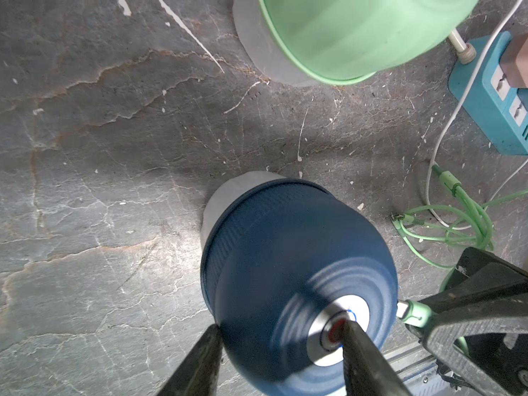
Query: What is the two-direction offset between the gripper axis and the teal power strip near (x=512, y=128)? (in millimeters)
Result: 250 millimeters to the right, then 39 millimeters up
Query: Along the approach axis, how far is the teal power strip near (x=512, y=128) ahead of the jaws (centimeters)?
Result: approximately 20.4 centimeters
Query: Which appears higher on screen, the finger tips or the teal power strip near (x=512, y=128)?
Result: the teal power strip near (x=512, y=128)
